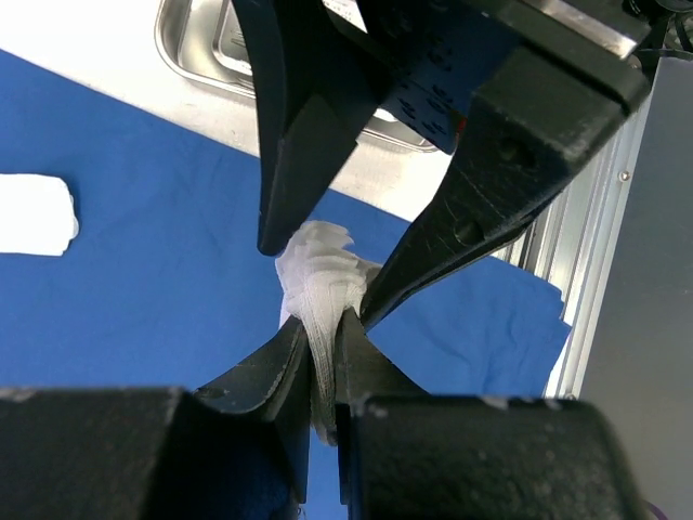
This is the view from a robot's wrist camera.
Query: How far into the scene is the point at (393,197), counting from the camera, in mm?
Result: Around 386 millimeters.
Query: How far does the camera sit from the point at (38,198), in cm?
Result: Around 31 centimeters.
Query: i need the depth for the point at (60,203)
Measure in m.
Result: The point at (60,203) sits about 0.31 meters away.
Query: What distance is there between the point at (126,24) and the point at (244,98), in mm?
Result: 103 millimeters
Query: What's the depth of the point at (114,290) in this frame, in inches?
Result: 13 inches from the camera.
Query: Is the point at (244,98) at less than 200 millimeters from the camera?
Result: No.
